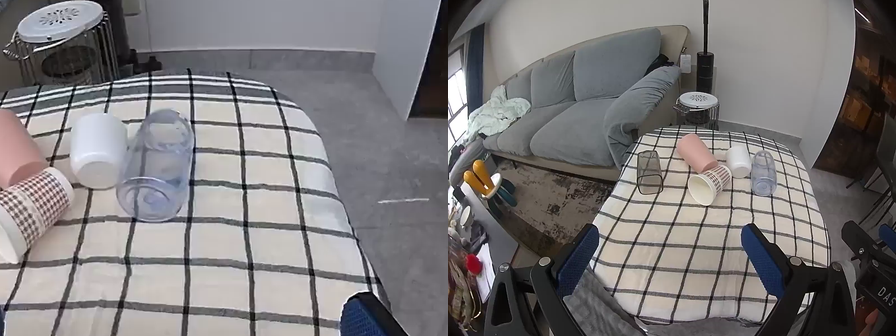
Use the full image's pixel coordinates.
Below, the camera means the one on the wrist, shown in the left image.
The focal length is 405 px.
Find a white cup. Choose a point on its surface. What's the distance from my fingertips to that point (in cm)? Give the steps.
Where the fingertips would meet: pixel (170, 292), depth ≈ 12.9 cm
White cup: pixel (98, 149), depth ≈ 42.8 cm
Forward = object depth - fingertip depth = 42.8 - 12.9 = 29.9 cm
Right of the fingertips ≈ -7.4 cm
Down from the fingertips ≈ -7.1 cm
Total distance = √(forward² + right² + down²) = √(29.9² + (-7.4)² + (-7.1)²) = 31.6 cm
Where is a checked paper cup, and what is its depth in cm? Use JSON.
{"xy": [28, 212], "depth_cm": 38.1}
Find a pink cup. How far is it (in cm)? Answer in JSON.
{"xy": [8, 146], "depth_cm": 44.2}
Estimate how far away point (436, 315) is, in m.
0.77
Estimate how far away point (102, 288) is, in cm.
37.5
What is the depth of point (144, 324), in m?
0.34
